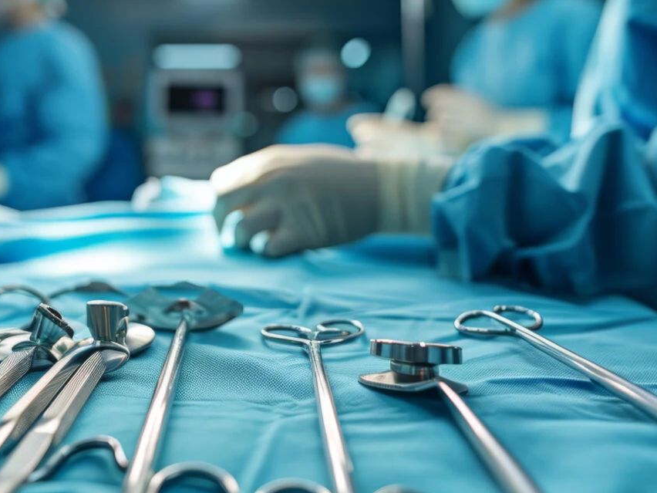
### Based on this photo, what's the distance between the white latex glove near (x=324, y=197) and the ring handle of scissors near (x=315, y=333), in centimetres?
Around 23.9 centimetres

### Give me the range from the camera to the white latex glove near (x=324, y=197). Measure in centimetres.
Around 62.0 centimetres

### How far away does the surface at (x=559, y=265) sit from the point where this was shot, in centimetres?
Around 47.2 centimetres

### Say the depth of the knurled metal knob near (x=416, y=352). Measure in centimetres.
Around 30.6 centimetres

